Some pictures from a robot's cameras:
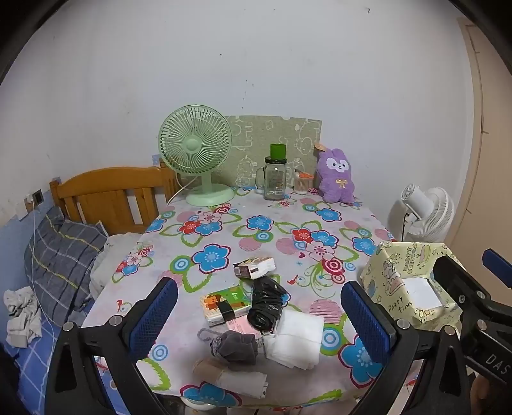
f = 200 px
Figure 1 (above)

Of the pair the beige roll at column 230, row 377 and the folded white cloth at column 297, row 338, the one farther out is the folded white cloth.
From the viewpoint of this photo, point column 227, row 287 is 33.5 cm away.
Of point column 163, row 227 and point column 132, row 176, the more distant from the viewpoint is point column 132, row 176.
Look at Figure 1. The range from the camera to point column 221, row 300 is 27.2 cm.
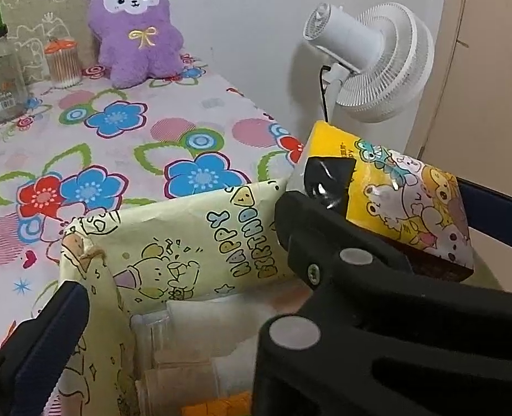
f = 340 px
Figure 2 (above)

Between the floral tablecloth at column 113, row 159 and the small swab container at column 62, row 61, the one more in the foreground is the floral tablecloth.
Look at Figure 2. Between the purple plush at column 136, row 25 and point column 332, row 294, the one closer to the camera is point column 332, row 294.
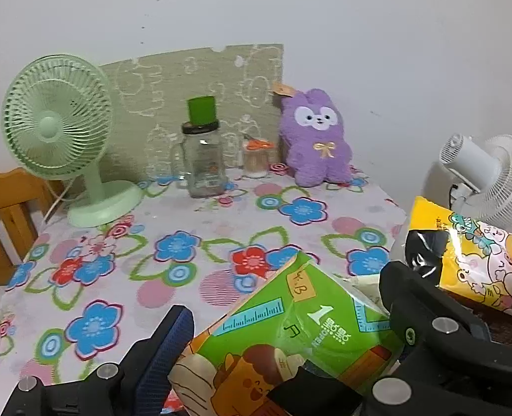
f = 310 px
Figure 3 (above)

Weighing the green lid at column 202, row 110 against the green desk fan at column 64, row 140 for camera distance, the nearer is the green desk fan.
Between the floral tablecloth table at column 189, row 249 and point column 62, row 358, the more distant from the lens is the floral tablecloth table at column 189, row 249.
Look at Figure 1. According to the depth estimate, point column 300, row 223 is 53.1 cm from the camera.
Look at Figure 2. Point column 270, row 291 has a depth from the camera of 21.0 cm.
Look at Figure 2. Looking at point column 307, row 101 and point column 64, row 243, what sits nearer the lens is point column 64, row 243.
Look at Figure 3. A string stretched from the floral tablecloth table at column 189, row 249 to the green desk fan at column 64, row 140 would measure 26.7 cm.
